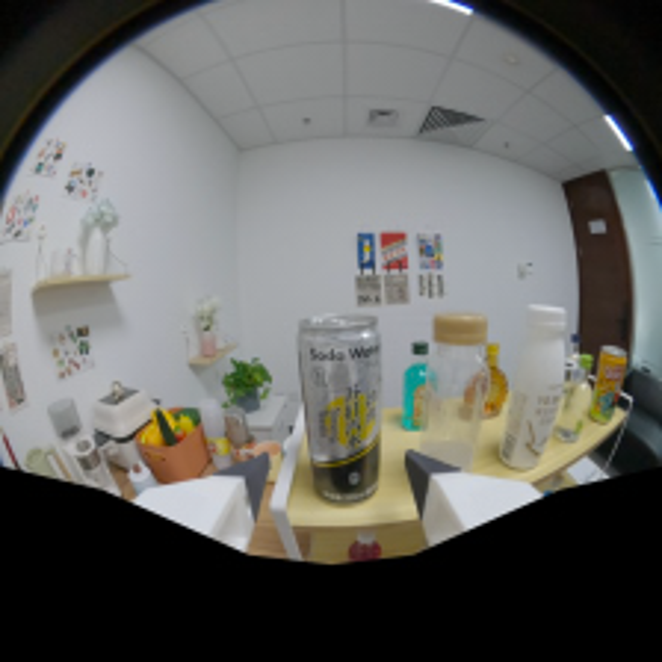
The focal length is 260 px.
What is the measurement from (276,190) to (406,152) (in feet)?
3.776

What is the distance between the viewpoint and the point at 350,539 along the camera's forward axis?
27.5 cm

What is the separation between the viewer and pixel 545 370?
148 millimetres

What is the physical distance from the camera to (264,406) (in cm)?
142.2

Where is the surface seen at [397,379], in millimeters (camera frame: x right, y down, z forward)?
(543, 386, 2049)

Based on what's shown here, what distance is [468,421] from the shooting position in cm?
15.2

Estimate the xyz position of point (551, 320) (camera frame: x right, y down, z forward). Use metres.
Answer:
(0.169, -0.009, 0.143)

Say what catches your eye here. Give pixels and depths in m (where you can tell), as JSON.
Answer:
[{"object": "wooden shelf", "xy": [495, 465], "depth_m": 0.183}, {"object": "potted plant", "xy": [243, 388], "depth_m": 1.298}, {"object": "yellow can", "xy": [610, 385]}, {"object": "tall can labelled Soda Water", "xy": [341, 406]}, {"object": "white bottle", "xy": [536, 385], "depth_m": 0.153}, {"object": "cork-lidded jar", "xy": [459, 376], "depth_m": 0.152}]

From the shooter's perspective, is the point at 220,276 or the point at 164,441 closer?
the point at 164,441

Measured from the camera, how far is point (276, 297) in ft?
6.468

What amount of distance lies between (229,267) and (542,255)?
2856 mm

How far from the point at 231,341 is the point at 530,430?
1.885m

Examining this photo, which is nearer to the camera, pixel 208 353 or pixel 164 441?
pixel 164 441

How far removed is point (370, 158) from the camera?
1749 millimetres

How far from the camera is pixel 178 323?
114.4 cm

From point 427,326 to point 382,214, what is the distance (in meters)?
0.953

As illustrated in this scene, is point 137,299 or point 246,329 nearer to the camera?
point 137,299

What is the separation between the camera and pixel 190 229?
47.56 inches
